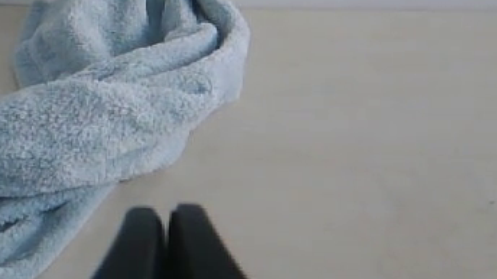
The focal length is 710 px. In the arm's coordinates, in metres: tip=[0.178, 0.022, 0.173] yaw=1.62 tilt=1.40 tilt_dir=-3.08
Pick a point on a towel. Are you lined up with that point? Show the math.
Towel: at (0, 155)
Spot straight below the gripper: below the picture
Offset right in the picture ≈ -0.091 m
Offset up in the picture ≈ 0.208 m
Picture right, in the arm's axes = (cos(yaw), sin(yaw)) = (cos(1.62), sin(1.62)) = (-0.049, 0.999)
Picture up, in the arm's axes = (-sin(yaw), cos(yaw)) = (-0.999, -0.049)
Move = offset right * picture right + offset up * picture up = -0.091 * (-0.049, 0.999) + 0.208 * (-0.999, -0.049) = (-0.203, -0.101) m
Goal = tip + move = (0.178, 0.022) + (-0.203, -0.101) = (-0.025, -0.079) m
Distance to move = sqrt((-0.203)^2 + (-0.101)^2) = 0.227 m
Lined up (within 0.02 m)? 0.227 >= 0.02, so no
